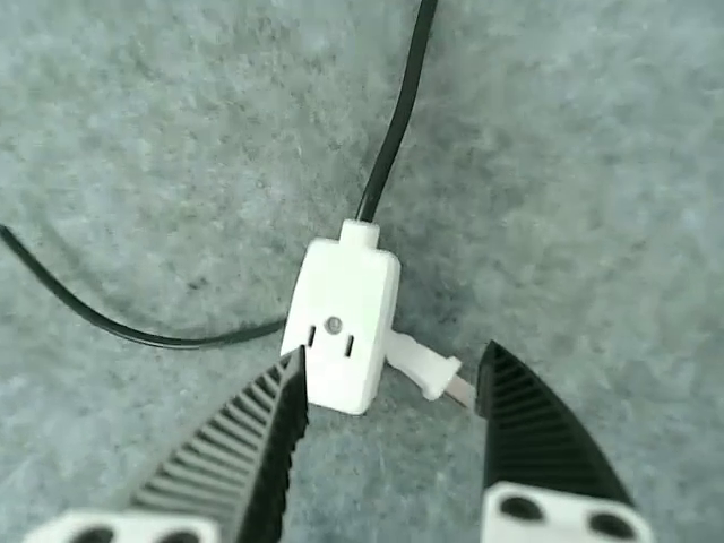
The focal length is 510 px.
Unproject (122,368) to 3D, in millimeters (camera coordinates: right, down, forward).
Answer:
(-72, 32, 164)

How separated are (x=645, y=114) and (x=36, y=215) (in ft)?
0.625

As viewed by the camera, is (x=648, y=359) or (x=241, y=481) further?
(x=648, y=359)

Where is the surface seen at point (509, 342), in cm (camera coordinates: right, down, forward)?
(5.1, 2.4, 16.6)

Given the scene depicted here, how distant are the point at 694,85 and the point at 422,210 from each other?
0.091 meters

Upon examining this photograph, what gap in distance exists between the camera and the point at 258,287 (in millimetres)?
162

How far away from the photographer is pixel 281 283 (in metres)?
0.162

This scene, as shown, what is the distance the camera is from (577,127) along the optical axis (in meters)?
0.160

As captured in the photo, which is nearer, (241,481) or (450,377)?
(241,481)

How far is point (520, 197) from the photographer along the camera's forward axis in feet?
0.530

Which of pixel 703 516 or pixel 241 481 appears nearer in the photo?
pixel 241 481

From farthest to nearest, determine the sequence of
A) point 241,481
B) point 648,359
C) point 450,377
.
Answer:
point 648,359, point 450,377, point 241,481

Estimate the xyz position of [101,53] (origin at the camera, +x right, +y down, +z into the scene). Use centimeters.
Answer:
(-7.5, -6.4, 15.6)

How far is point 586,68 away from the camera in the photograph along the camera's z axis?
0.519 ft

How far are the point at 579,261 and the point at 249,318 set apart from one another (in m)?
0.106

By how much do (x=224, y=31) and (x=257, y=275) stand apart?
74 mm

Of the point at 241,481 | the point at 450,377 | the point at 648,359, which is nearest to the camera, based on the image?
the point at 241,481

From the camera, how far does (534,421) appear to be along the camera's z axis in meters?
0.092

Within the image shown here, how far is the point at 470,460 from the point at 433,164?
96 mm

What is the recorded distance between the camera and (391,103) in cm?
15.8

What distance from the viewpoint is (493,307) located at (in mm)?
164

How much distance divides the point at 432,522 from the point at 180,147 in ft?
0.473

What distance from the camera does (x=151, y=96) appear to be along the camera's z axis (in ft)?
0.515
